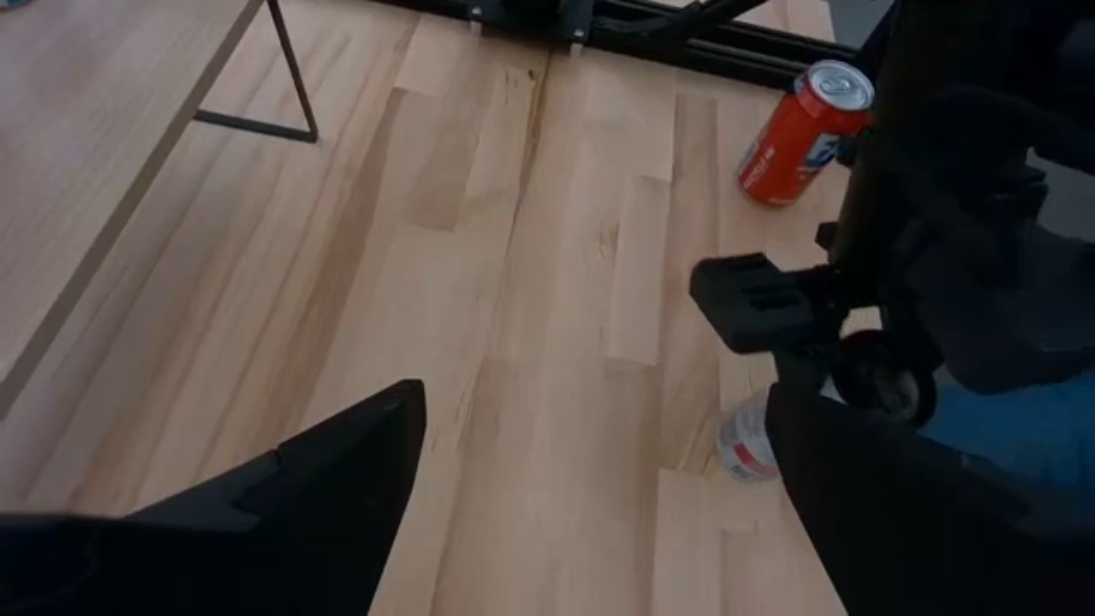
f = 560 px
**Question:** What's the distance from my viewpoint to the red can at x=818, y=113?
[1] 10.7 cm
[2] 43.1 cm
[3] 21.5 cm
**Answer:** [2] 43.1 cm

**Question:** Before the grasp: does the red can at x=818, y=113 fit within a 3.3 cm grip aperture?
[1] No
[2] Yes
**Answer:** [1] No

